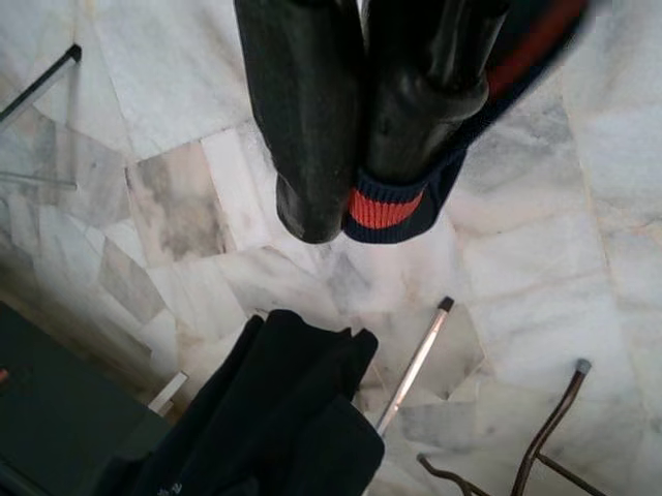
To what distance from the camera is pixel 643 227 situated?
2.290 ft

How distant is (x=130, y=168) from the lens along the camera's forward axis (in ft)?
3.459

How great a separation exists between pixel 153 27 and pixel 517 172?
0.771m

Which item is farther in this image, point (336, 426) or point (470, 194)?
point (470, 194)

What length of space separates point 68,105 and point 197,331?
2.349 feet

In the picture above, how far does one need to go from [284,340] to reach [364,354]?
0.532 ft

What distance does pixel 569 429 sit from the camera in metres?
0.963

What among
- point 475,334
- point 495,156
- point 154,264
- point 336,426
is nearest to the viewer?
point 336,426

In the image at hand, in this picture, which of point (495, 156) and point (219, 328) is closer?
point (495, 156)

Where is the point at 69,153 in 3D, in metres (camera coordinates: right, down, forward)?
(-0.715, -0.263, 1.109)

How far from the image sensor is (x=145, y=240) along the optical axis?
1174mm

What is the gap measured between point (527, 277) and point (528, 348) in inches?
7.28

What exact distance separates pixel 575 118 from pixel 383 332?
612mm

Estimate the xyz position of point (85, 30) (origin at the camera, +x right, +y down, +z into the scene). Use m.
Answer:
(-0.544, -0.483, 0.898)

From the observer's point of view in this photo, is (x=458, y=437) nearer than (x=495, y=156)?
No

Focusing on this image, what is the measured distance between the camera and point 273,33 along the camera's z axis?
0.295ft

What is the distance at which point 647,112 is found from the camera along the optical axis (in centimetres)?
62.5

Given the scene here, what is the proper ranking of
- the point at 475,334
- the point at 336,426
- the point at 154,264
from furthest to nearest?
the point at 154,264
the point at 475,334
the point at 336,426

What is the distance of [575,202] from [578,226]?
49mm

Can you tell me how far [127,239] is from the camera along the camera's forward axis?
120.0 centimetres

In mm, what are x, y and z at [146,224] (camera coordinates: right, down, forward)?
(-519, -72, 1139)

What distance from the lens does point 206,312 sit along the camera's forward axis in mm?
1235

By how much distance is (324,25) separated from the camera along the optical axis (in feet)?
0.292
